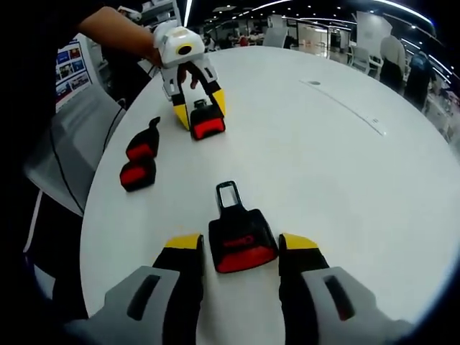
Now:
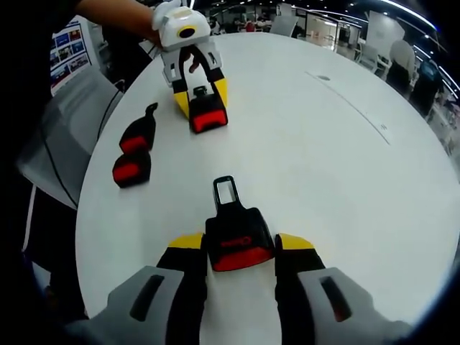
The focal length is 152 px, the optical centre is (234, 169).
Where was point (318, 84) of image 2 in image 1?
[311, 90]
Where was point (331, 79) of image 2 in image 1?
[322, 83]
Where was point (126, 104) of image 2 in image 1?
[129, 119]
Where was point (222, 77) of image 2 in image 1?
[219, 88]
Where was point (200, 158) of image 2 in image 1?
[201, 163]
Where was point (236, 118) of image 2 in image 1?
[234, 127]
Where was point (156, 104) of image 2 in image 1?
[158, 118]
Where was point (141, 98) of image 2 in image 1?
[143, 112]
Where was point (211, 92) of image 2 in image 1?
[210, 103]
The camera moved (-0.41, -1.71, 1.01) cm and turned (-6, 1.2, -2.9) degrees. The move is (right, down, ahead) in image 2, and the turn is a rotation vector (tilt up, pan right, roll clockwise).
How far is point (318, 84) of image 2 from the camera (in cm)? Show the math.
Match in image 1: (311, 90)
Lens distortion: too large to triangulate
Estimated depth ≈ 29.6 cm
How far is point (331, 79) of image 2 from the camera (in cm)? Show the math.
Match in image 1: (322, 83)
Lens distortion: too large to triangulate
Estimated depth ≈ 32.7 cm
